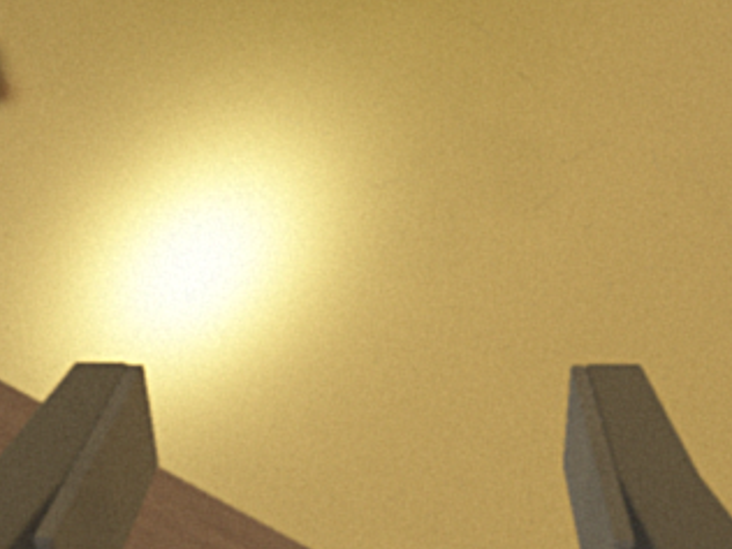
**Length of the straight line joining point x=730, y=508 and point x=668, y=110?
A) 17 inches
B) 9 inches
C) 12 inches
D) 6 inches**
D) 6 inches

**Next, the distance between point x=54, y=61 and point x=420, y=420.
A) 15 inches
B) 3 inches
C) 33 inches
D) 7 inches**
D) 7 inches

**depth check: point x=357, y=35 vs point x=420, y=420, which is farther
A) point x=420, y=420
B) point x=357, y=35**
A) point x=420, y=420

